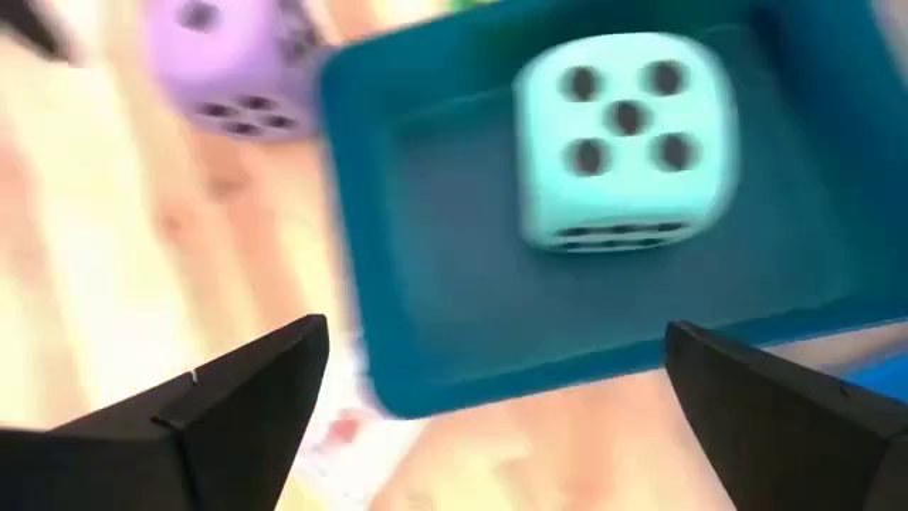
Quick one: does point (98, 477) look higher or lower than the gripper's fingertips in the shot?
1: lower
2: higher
1

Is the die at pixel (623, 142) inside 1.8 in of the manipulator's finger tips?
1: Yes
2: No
2

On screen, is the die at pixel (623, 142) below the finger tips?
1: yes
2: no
2

